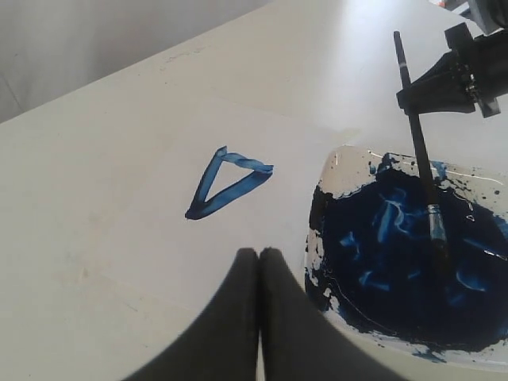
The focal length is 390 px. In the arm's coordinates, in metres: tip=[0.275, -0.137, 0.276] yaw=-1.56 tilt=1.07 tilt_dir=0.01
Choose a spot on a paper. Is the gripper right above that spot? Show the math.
Paper: at (175, 258)
Going straight down, the gripper lands: below the picture
Offset right in the picture ≈ -0.083 m
Offset up in the picture ≈ 0.150 m
Picture right, in the arm's axes = (cos(yaw), sin(yaw)) = (cos(-1.56), sin(-1.56)) = (0.011, -1.000)
Picture up, in the arm's axes = (-sin(yaw), cos(yaw)) = (1.000, 0.011)
Move = offset right × picture right + offset up × picture up = -0.083 × (0.011, -1.000) + 0.150 × (1.000, 0.011) = (0.149, 0.085) m
Target = tip + move = (0.275, -0.137) + (0.149, 0.085) = (0.424, -0.052) m
Length of the move = √(0.149² + 0.085²) = 0.172 m
Lined up (within 0.02 m)? 0.172 ≥ 0.02, so no
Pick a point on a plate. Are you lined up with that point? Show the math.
Plate: at (378, 282)
Going straight down, the gripper lands: below the picture
Offset right in the picture ≈ 0.126 m
Offset up in the picture ≈ 0.122 m
Picture right, in the arm's axes = (cos(yaw), sin(yaw)) = (cos(-1.56), sin(-1.56)) = (0.011, -1.000)
Picture up, in the arm's axes = (-sin(yaw), cos(yaw)) = (1.000, 0.011)
Move = offset right × picture right + offset up × picture up = 0.126 × (0.011, -1.000) + 0.122 × (1.000, 0.011) = (0.123, -0.125) m
Target = tip + move = (0.275, -0.137) + (0.123, -0.125) = (0.398, -0.262) m
Length of the move = √(0.123² + (-0.125)²) = 0.175 m
Lined up (within 0.02 m)? 0.175 ≥ 0.02, so no
